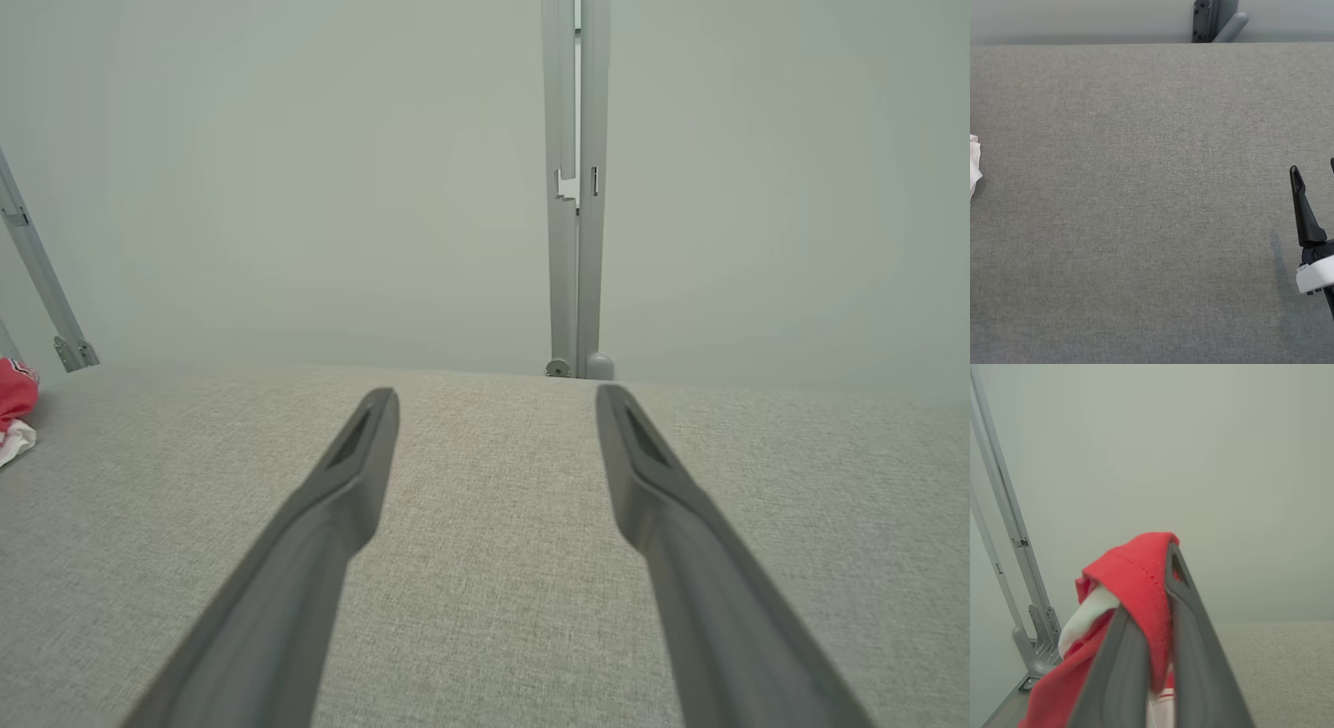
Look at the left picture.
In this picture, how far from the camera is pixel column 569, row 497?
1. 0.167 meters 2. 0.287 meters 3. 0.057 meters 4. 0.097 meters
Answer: 2
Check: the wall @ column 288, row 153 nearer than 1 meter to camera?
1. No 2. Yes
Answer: 2
